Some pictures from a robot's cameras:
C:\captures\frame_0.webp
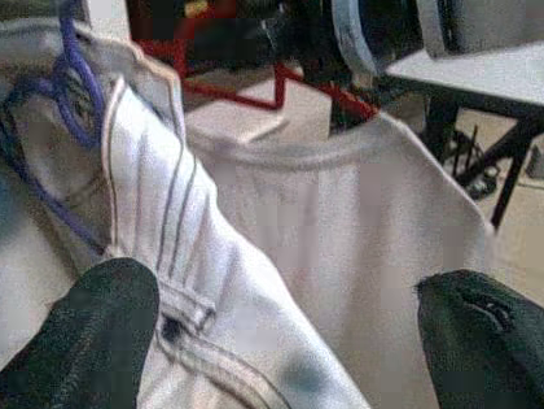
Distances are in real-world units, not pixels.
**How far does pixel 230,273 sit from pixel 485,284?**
Roughly 9.2 centimeters in a straight line.

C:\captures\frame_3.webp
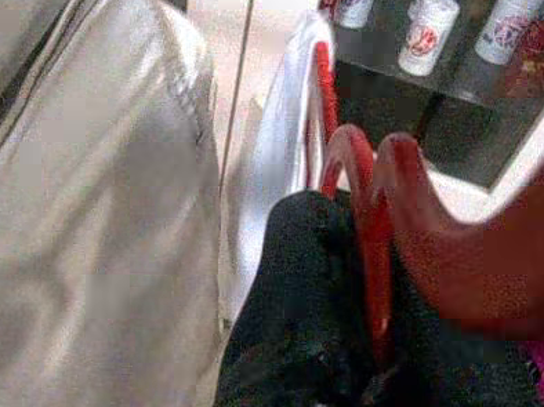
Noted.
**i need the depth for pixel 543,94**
It's about 60.0 centimeters away.

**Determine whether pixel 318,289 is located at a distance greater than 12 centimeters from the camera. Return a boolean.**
False

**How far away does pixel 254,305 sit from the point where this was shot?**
It's about 6.7 centimeters away.

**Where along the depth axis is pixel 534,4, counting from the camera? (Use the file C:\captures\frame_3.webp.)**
Pixel 534,4 sits about 56.9 centimeters away.

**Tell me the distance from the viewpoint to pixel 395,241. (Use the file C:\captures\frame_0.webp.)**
Close to 34.0 centimeters.

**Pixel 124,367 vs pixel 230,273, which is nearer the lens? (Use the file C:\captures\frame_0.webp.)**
Pixel 124,367, by the look of it.

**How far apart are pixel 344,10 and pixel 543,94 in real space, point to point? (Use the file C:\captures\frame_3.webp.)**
Somewhere around 24.2 centimeters.

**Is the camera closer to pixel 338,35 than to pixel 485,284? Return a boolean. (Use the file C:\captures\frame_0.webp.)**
False

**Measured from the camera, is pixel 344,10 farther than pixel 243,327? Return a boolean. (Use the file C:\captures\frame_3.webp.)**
True

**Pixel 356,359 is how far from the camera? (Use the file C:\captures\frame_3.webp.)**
Estimated at 6.1 centimeters.

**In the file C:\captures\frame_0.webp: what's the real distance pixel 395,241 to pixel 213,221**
About 19.9 centimeters.

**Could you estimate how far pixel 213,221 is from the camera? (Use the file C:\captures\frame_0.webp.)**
Estimated at 16.7 centimeters.

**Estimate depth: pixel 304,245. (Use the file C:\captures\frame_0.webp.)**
35.6 centimeters from the camera.

